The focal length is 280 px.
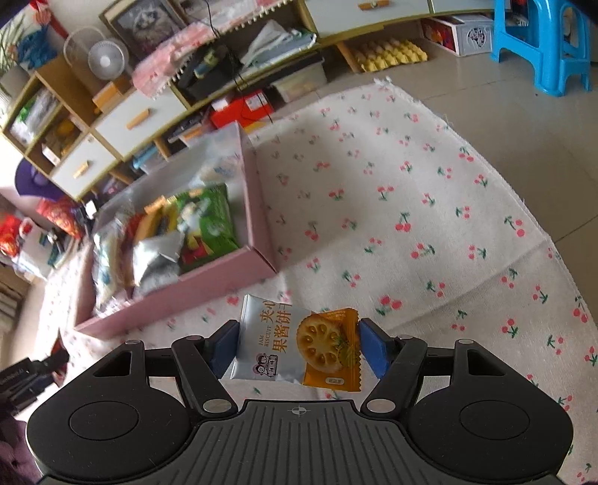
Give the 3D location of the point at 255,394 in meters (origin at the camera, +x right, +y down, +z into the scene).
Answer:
(-0.032, 0.099, 0.182)

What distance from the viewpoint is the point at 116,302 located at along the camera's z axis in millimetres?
234

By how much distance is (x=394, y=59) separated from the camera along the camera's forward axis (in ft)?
2.781

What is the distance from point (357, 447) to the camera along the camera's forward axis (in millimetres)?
44

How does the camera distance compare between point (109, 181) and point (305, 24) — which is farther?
point (109, 181)

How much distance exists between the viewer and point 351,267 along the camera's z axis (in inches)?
7.98

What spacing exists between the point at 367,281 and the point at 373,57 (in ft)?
3.635

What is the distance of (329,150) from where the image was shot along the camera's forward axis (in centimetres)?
27.4

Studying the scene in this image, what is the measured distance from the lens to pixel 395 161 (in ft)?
0.750

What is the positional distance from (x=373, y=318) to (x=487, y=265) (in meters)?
0.087

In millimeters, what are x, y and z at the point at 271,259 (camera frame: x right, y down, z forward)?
(-23, 1, 221)

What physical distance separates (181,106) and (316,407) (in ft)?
3.589

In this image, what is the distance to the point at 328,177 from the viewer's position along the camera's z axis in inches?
10.07

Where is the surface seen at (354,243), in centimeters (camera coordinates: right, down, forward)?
(4.2, -1.1, 21.1)

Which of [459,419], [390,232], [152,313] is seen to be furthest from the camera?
[152,313]

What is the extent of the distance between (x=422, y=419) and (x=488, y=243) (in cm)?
15.9

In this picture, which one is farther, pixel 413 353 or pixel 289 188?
pixel 289 188

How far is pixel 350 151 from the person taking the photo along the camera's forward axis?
0.857 ft

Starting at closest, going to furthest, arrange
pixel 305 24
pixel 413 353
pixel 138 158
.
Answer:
1. pixel 413 353
2. pixel 305 24
3. pixel 138 158

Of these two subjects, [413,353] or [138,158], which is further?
[138,158]

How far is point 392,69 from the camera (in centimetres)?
86.9

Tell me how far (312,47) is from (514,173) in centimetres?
74.1

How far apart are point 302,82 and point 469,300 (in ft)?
3.404
